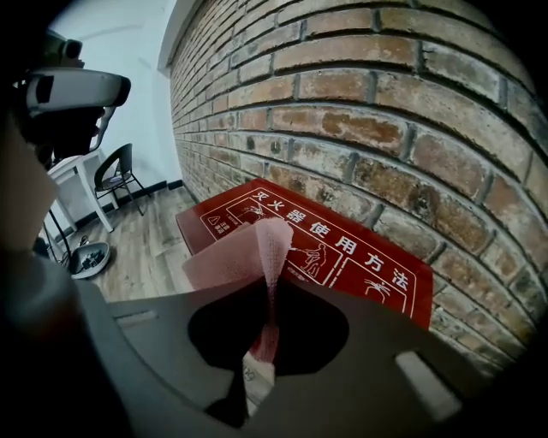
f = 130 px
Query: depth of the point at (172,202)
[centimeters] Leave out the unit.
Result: 116.2
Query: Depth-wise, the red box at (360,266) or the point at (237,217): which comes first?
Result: red box at (360,266)
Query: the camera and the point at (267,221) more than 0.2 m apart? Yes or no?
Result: no
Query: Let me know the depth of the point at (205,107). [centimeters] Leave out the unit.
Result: 39.3
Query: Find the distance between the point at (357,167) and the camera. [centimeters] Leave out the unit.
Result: 16.3
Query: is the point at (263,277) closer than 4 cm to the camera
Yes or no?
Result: no
